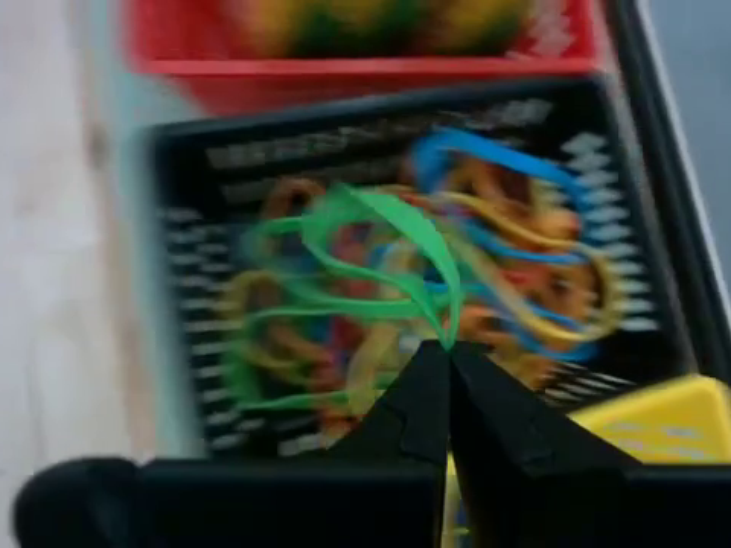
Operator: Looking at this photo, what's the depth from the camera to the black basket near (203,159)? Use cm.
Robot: 15.6 centimetres.
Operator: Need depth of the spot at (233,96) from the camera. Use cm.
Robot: 16.1 centimetres.
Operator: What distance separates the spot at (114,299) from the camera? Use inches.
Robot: 12.5 inches.
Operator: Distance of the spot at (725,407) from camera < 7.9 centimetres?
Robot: No.
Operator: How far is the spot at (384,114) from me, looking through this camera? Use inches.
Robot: 6.2 inches.
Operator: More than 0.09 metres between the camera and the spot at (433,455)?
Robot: No.
